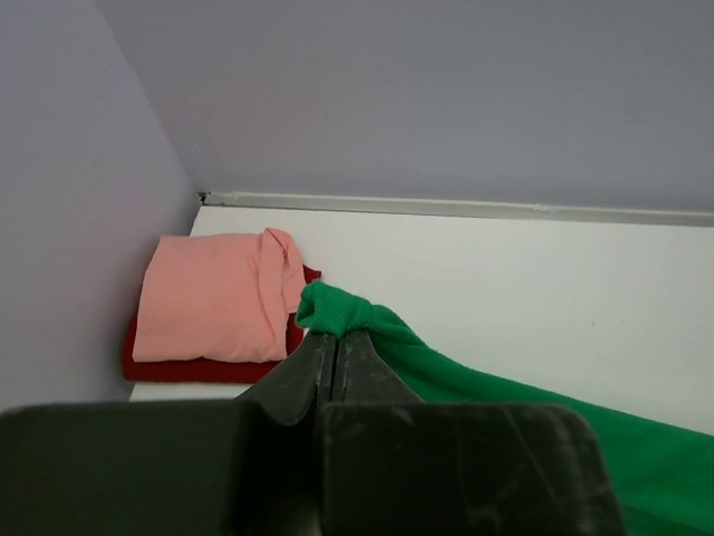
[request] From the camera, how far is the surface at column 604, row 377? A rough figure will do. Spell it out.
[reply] Fifty-eight centimetres
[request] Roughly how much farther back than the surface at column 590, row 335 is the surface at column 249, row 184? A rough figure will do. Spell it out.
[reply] Eighteen centimetres
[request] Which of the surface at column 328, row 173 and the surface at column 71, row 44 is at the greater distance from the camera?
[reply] The surface at column 328, row 173
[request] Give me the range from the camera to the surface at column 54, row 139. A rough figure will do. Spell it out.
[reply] Forty-eight centimetres
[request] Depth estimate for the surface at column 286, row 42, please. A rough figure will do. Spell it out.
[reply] Fifty-six centimetres
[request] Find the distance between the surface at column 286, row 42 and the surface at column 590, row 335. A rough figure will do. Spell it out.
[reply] Fifty-seven centimetres
